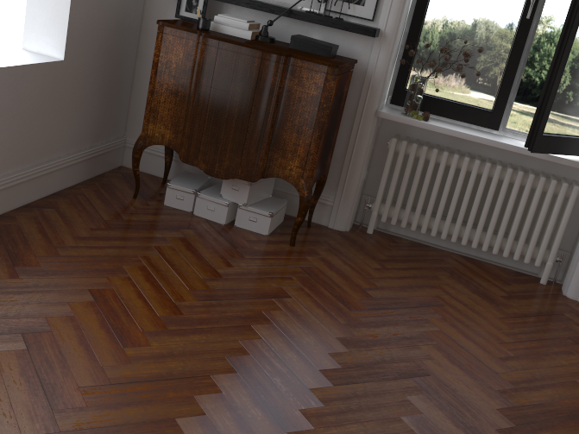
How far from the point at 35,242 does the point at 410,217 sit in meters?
2.67

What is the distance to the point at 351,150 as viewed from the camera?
5354 millimetres

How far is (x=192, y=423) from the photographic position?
292cm

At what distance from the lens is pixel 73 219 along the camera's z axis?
15.1 feet

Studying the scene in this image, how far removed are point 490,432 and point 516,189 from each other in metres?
2.33

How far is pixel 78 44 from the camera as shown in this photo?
15.7 ft

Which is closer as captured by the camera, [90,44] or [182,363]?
[182,363]

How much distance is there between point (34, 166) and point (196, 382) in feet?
7.00

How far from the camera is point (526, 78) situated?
8130 mm

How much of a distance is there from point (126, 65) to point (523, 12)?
2759 mm

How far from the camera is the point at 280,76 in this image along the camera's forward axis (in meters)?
4.68

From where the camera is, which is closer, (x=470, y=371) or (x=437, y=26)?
(x=470, y=371)

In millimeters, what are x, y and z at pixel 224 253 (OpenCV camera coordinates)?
(-394, 221, 4638)

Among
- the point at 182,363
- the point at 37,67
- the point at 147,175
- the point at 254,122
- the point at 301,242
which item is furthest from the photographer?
the point at 147,175

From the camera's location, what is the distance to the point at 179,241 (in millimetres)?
4665

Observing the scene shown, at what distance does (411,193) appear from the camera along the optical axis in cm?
547

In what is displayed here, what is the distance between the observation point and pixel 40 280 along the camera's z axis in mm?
3759

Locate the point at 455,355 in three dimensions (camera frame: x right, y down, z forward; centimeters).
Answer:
(86, 72, 399)

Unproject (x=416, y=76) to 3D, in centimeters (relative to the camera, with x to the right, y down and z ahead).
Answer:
(86, -95, 522)

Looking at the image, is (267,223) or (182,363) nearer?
(182,363)

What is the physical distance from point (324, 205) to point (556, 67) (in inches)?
71.0

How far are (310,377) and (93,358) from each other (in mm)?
962

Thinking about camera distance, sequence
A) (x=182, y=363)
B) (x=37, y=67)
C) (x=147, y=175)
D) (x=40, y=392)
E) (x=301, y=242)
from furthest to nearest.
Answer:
(x=147, y=175)
(x=301, y=242)
(x=37, y=67)
(x=182, y=363)
(x=40, y=392)
